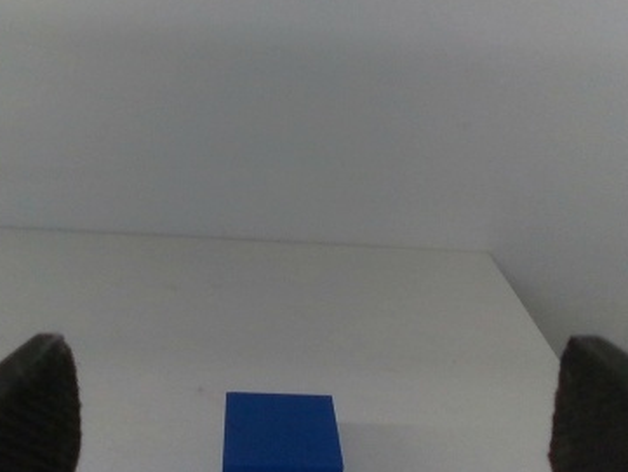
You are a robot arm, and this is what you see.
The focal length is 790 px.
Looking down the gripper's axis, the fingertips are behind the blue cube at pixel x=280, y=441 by 17.8 centimeters.
